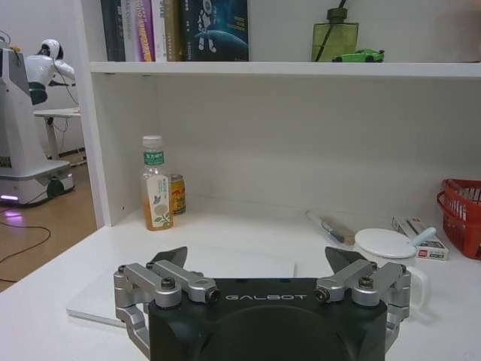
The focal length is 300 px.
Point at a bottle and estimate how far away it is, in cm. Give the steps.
Location: (155, 182)
Edge pixels: (151, 135), (160, 229)
Size in pixels = √((160 - 151)² + (229 - 135)²) = 94 px
Real size ≈ 20.3 cm
Depth = focal length × real size / size in pixels = 300 × 20.3 / 94 = 64.8 cm
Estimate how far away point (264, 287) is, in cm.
14.0
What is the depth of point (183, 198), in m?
0.720
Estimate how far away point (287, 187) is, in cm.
77.4
